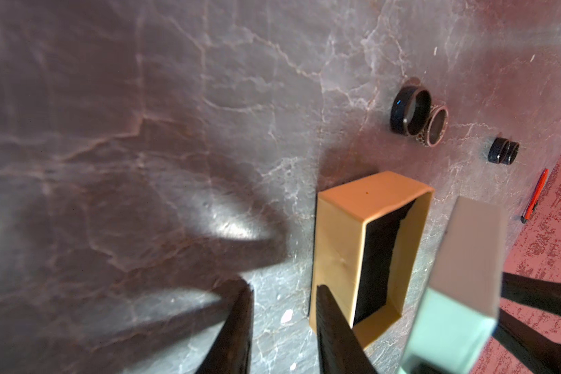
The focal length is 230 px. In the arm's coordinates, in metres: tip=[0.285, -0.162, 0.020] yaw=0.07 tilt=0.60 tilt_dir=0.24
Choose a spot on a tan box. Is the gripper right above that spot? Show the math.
Tan box: at (374, 209)
Spot straight below the gripper: (273, 282)
Error right in the picture ≈ 0.031 m
Error up in the picture ≈ 0.037 m
Picture right, in the arm's axes = (cos(yaw), sin(yaw)) = (cos(0.07), sin(0.07)) = (0.998, 0.070)
Picture up, in the arm's axes = (-sin(yaw), cos(yaw)) = (-0.070, 0.998)
Move = error right * picture right + error up * picture up = 0.031 * (0.998, 0.070) + 0.037 * (-0.070, 0.998) = (0.028, 0.039) m
Goal = tip + move = (0.285, -0.162) + (0.028, 0.039) = (0.313, -0.123) m
Length of the move = sqrt(0.028^2 + 0.039^2) = 0.048 m
Lined up (within 0.02 m)? 0.048 >= 0.02, so no
